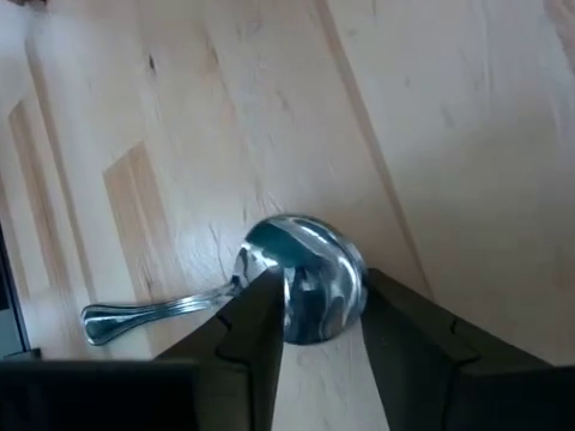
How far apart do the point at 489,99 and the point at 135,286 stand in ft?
0.523

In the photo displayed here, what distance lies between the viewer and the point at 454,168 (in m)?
0.095

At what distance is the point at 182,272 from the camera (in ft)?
0.521

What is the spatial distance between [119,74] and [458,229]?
15.3 cm

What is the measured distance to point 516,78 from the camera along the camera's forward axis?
0.280 ft

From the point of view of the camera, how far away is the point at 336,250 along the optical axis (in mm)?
107

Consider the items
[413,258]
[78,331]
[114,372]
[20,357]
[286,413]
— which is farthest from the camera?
[20,357]

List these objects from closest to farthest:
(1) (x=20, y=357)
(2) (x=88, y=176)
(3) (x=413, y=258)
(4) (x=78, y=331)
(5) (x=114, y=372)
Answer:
(5) (x=114, y=372) → (3) (x=413, y=258) → (2) (x=88, y=176) → (4) (x=78, y=331) → (1) (x=20, y=357)

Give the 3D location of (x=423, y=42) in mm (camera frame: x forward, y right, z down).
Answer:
(96, 34, -43)

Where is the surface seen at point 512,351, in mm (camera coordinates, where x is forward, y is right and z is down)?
(61, 36, 22)

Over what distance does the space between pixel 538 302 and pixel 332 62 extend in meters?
0.080

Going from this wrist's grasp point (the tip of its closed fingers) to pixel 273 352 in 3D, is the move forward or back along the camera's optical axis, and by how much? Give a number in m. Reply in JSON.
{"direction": "back", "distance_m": 0.025}

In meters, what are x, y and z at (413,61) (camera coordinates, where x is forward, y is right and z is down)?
(0.098, 0.032, -0.039)

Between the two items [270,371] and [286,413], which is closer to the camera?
[270,371]

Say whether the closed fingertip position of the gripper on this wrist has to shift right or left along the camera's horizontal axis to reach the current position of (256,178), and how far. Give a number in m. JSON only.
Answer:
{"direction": "left", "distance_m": 0.021}

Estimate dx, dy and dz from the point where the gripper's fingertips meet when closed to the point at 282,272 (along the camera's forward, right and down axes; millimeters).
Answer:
(2, -12, -3)

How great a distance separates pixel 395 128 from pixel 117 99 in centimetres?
13.0

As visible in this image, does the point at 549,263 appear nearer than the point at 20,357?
Yes

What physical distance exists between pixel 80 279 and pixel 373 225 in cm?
17.3

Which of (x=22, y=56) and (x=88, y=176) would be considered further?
(x=22, y=56)

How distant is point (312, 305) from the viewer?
0.350 feet

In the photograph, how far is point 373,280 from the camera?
0.093 meters

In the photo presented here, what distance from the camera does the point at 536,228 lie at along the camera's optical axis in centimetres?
8.6

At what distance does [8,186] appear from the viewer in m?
0.256

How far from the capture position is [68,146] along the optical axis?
0.668 ft

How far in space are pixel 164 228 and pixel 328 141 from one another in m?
0.085

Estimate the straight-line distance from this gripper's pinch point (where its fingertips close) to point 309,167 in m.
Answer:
0.035
